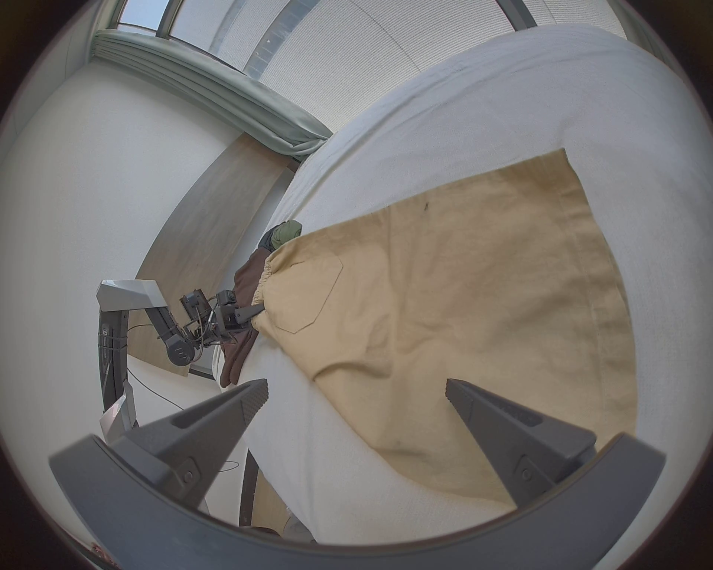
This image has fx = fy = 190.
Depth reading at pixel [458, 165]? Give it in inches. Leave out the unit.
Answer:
7.9
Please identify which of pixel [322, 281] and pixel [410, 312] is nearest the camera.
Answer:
pixel [410, 312]
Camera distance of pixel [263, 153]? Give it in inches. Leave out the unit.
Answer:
41.5
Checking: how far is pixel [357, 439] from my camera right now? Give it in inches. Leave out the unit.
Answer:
6.0
